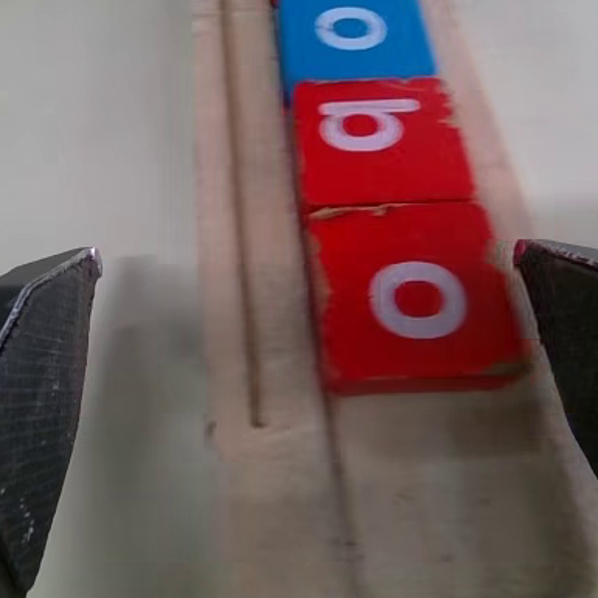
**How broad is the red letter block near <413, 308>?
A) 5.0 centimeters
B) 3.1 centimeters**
B)

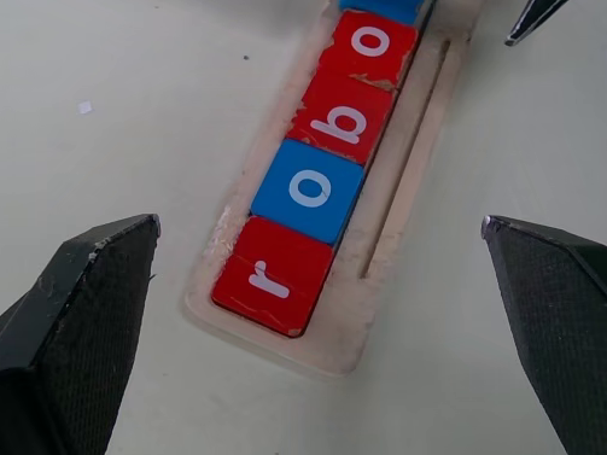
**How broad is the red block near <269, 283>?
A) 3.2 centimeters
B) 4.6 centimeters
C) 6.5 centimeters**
A)

